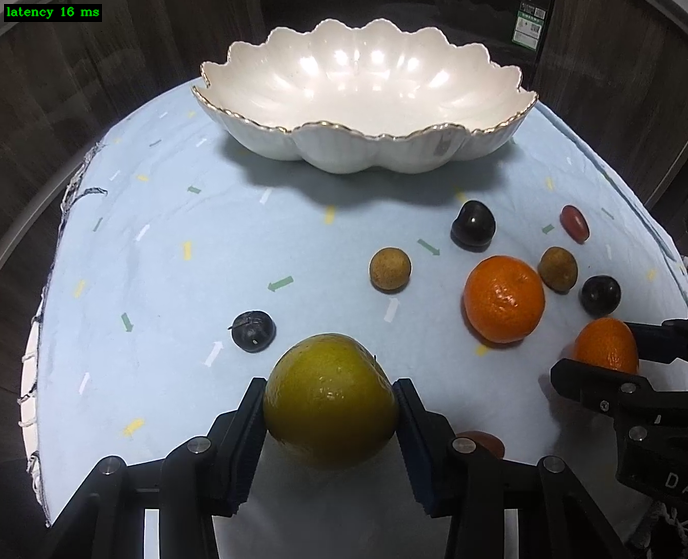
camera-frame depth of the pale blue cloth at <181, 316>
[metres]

roughly 0.162 m

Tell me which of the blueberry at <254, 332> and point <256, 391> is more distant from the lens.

the blueberry at <254, 332>

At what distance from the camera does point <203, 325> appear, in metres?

roughly 0.159 m

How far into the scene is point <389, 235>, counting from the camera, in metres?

roughly 0.190 m

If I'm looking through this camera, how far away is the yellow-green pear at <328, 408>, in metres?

roughly 0.087 m

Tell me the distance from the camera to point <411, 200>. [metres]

roughly 0.206 m

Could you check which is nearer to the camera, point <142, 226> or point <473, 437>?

point <473, 437>

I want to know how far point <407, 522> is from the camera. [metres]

roughly 0.105 m

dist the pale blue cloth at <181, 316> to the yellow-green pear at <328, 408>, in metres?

roughly 0.118 m

